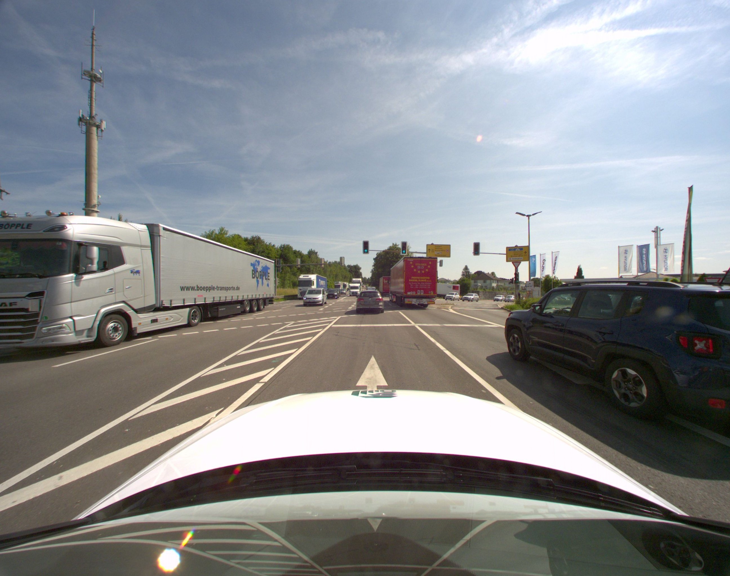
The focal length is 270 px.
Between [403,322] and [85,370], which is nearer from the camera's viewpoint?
[85,370]

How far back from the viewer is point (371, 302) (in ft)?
53.3

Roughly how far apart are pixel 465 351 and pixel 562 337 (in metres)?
2.41

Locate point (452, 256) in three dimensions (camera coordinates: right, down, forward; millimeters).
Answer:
(8490, -3042, 28130)

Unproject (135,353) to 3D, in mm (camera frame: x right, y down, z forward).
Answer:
(-6066, 1717, 7070)

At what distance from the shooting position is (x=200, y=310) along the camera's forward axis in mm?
12562

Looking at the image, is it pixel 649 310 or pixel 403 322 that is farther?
pixel 403 322

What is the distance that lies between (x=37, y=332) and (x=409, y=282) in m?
17.8

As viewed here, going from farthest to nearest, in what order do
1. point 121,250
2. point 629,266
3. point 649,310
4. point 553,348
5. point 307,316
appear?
point 629,266 > point 307,316 > point 121,250 > point 553,348 > point 649,310

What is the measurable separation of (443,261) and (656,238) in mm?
30725

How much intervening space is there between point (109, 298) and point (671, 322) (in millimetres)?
12030

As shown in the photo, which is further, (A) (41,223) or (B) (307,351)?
(A) (41,223)

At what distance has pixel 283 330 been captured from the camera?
1047 cm

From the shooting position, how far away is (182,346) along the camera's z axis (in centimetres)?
780

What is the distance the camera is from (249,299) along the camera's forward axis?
18209mm

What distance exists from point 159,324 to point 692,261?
31.8 meters

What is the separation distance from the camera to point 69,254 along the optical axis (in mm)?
8733

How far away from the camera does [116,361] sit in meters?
6.28

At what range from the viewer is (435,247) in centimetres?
2794

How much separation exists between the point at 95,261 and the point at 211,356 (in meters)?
7.11

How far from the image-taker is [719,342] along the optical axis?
101 inches

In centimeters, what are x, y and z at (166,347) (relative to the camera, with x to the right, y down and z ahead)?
(-583, 171, 780)

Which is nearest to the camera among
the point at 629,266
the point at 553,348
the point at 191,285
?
the point at 553,348
